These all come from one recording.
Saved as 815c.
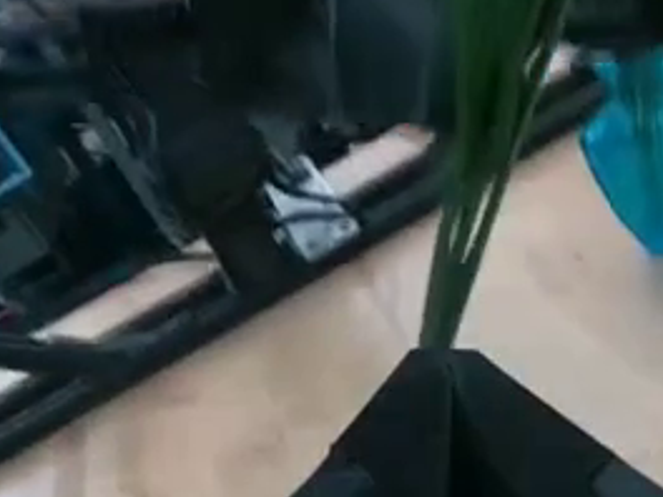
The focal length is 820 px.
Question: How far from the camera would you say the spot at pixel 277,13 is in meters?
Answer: 0.16

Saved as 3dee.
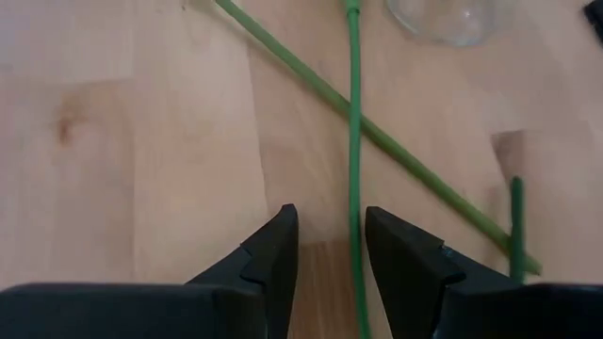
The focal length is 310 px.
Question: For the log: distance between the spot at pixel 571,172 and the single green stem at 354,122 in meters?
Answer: 0.08

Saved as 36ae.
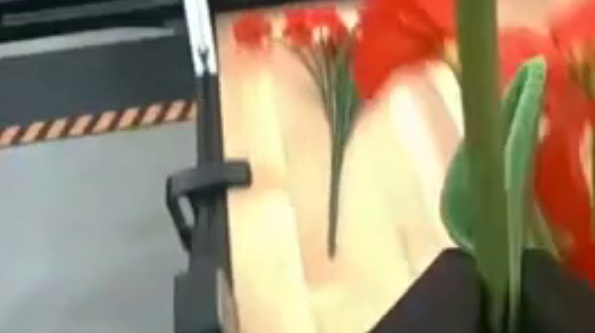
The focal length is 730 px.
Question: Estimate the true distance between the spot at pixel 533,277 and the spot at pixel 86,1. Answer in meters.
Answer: 0.76

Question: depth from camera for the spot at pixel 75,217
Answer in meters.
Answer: 1.91

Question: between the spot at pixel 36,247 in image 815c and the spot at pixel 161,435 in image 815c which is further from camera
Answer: spot at pixel 36,247 in image 815c

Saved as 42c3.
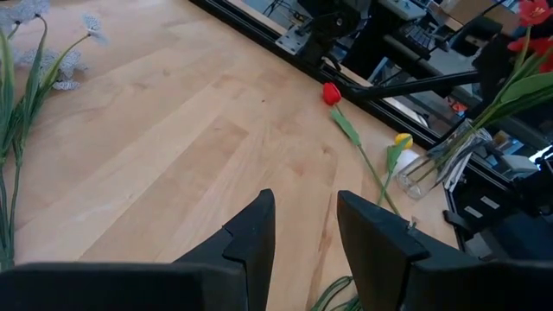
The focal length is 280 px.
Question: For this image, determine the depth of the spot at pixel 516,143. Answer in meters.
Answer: 2.36

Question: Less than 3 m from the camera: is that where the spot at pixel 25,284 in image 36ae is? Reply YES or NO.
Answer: YES

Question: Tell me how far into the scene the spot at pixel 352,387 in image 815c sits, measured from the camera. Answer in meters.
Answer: 0.52

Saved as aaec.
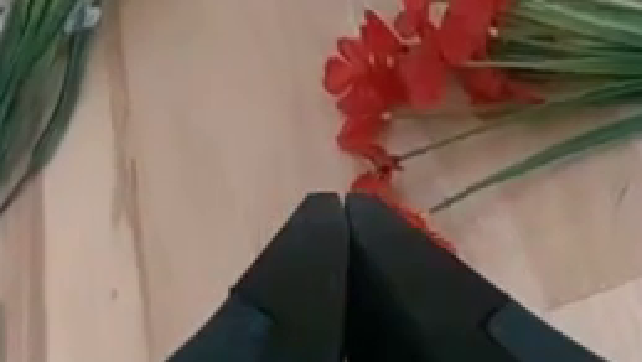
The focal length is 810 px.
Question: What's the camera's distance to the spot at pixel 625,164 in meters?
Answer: 0.28

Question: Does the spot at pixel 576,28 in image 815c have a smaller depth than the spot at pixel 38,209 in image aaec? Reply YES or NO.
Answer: YES

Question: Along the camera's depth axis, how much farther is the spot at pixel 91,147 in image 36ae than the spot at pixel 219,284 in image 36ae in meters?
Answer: 1.70

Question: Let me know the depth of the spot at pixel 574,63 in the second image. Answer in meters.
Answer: 0.12

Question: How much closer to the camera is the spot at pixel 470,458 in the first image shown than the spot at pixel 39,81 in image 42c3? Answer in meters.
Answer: 0.19

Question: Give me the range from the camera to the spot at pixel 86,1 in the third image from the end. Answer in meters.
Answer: 0.79

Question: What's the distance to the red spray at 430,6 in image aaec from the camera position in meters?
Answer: 0.29

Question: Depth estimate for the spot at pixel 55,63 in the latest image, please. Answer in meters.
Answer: 0.39

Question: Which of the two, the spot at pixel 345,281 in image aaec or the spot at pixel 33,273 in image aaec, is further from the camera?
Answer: spot at pixel 33,273 in image aaec

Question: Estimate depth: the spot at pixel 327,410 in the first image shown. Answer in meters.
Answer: 0.51

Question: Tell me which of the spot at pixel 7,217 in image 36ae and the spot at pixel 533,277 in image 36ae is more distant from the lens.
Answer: spot at pixel 7,217 in image 36ae

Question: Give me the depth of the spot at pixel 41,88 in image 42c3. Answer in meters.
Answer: 0.27

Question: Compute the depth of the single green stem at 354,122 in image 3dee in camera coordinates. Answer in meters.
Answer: 0.11

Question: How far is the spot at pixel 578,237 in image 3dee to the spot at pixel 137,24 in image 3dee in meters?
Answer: 0.18

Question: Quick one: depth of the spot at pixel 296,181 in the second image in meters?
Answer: 0.11

